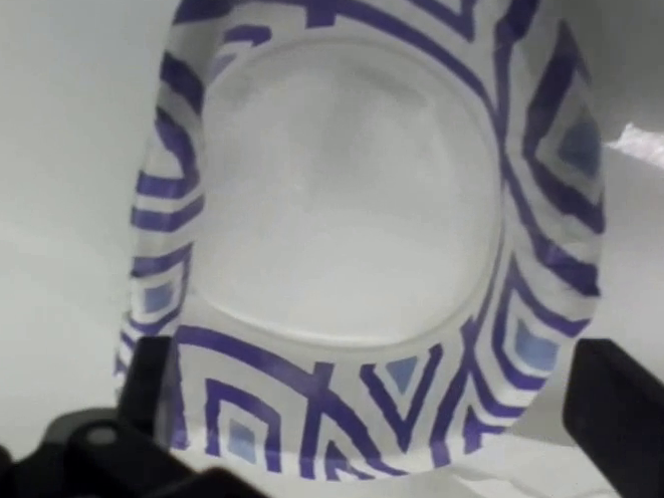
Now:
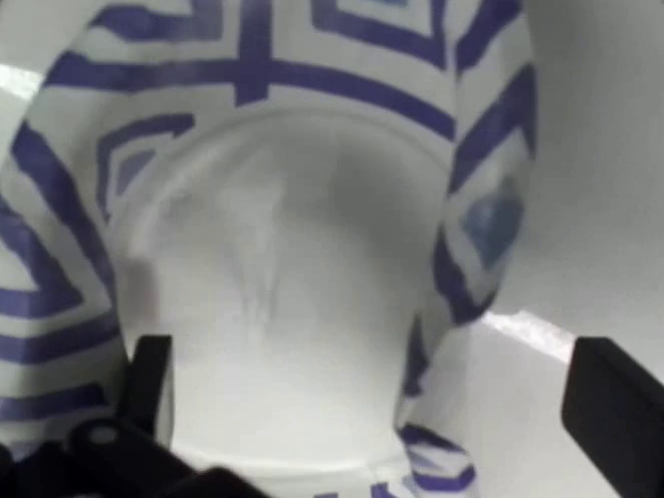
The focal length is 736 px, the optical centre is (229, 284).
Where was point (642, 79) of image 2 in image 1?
out of view
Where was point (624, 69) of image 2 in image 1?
out of view
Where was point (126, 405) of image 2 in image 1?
on the gripper
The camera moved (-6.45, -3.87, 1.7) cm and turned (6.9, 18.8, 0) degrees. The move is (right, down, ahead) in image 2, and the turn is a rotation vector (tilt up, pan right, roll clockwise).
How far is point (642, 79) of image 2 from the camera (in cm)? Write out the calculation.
In image 1: out of view, so can't triangulate
Depth by eye ≈ 15.3 cm
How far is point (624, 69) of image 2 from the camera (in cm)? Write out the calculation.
In image 1: out of view, so can't triangulate
Depth by eye ≈ 15.3 cm
